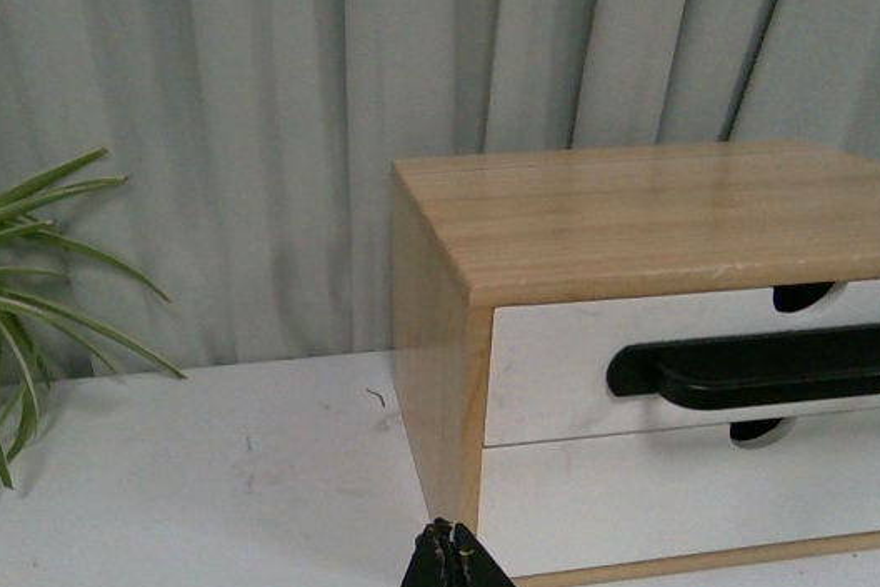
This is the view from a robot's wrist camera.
the drawer seen at 550,362 forward separation from the gripper tips along the tool axis (cm): 20.4
